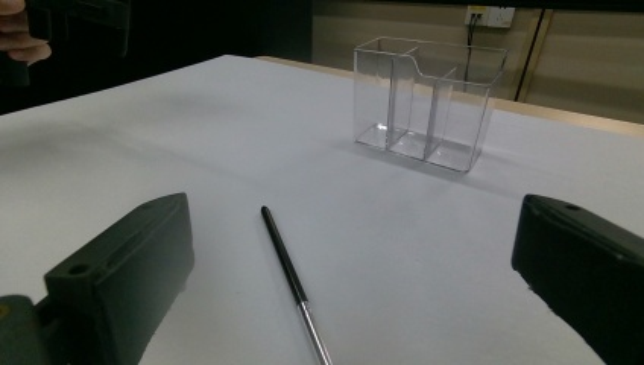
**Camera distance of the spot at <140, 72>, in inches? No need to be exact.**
The spot at <140, 72> sits about 41 inches away.

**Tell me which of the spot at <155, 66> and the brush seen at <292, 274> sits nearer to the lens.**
The brush seen at <292, 274> is nearer the lens.

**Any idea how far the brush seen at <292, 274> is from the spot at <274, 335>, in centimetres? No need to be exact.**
Straight line: 4 centimetres.

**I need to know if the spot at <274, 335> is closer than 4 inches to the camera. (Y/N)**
N

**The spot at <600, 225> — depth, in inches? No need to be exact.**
Roughly 3 inches.

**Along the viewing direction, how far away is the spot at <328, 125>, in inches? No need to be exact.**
The depth is 16 inches.

